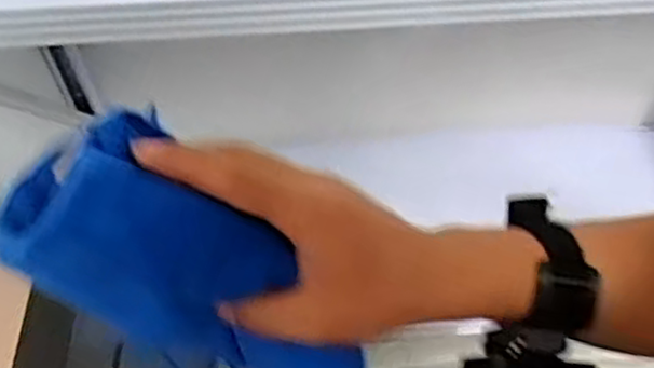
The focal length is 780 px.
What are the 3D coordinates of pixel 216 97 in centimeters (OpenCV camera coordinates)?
(-21.7, -16.9, 154.9)

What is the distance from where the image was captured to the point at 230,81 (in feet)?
5.04

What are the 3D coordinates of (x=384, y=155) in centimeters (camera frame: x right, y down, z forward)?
(11.7, -5.7, 157.5)

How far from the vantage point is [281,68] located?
1.52 meters

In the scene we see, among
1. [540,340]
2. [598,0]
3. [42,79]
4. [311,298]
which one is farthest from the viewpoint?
[42,79]

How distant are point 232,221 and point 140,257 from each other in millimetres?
42

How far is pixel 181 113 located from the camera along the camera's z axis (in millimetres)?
1534

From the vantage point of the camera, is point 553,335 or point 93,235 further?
point 553,335

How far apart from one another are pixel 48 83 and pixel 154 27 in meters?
0.62

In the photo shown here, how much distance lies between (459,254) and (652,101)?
132.1 centimetres

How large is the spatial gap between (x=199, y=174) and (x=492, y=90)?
1300 millimetres

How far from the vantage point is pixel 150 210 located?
12.91 inches

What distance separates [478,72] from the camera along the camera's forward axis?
1525 millimetres

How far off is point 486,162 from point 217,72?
563 millimetres

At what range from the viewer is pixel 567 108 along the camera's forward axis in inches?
62.28

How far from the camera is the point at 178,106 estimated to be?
1.53 metres

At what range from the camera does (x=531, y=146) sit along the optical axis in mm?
1550

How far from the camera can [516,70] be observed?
1.52m

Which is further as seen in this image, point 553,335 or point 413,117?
point 413,117

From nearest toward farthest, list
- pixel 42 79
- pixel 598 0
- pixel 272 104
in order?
1. pixel 598 0
2. pixel 42 79
3. pixel 272 104

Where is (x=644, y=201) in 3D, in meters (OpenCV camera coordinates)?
(0.663, 0.036, 1.593)

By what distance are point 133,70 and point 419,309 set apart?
117.0 cm

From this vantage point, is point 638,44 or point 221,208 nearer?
point 221,208
